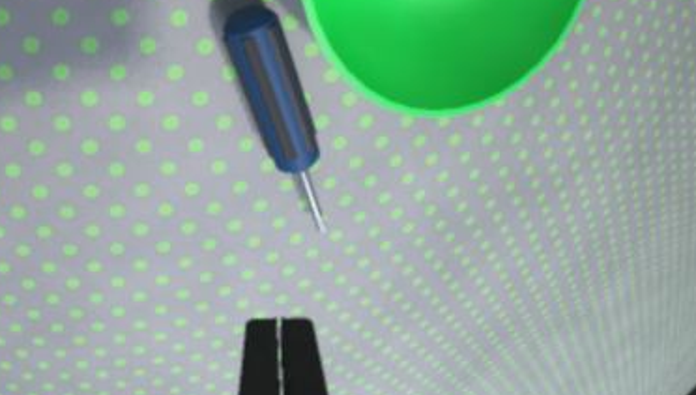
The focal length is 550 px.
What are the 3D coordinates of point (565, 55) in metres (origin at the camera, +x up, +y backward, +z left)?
(0.070, -0.270, -0.117)

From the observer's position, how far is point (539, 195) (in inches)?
12.92

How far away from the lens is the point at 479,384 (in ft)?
1.510

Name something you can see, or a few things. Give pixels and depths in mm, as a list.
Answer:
- screwdriver (274, 94): 190 mm

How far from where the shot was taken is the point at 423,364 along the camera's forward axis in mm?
393

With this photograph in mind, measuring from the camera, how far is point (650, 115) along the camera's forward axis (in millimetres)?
337

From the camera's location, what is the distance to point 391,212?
0.281m

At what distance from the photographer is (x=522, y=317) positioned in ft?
1.361

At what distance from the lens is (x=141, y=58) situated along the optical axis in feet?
0.598

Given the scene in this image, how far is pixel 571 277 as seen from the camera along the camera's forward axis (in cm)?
41.3

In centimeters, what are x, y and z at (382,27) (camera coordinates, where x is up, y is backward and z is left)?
(6.5, -20.7, -1.5)
